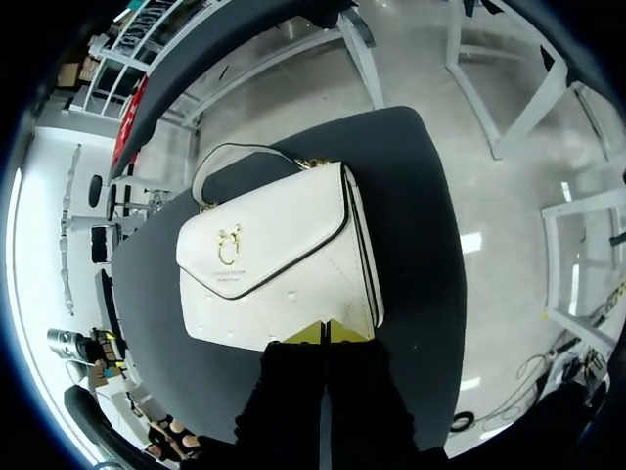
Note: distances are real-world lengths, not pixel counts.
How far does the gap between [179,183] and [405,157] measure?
1836 millimetres

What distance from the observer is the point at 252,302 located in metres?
0.142

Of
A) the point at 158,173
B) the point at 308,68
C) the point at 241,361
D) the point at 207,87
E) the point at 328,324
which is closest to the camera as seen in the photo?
the point at 328,324

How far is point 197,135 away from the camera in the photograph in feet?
4.693

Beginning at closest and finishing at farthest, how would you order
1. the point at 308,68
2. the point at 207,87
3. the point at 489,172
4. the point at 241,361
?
the point at 241,361
the point at 489,172
the point at 308,68
the point at 207,87

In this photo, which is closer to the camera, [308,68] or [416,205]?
[416,205]

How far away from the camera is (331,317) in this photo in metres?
0.122

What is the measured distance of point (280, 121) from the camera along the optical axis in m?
1.097

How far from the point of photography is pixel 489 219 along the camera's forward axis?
0.707 m

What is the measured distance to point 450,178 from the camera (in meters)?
0.774

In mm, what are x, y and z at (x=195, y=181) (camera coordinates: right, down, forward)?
(-180, -85, 239)

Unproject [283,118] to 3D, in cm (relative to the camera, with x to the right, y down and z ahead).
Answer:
(-25.5, -75.9, 109.0)

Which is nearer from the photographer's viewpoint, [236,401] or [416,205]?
[416,205]

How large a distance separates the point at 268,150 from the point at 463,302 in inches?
9.51

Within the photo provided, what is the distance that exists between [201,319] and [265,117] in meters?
1.359

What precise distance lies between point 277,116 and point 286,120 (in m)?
0.097

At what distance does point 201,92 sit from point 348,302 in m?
2.484

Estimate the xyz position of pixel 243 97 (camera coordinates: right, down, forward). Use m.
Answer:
(-0.643, -1.145, 1.242)

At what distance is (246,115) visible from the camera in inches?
47.55

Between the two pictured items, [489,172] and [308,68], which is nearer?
[489,172]

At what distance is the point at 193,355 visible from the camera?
27.9 cm

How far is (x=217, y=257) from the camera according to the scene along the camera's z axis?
152 millimetres

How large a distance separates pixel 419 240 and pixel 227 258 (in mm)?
154
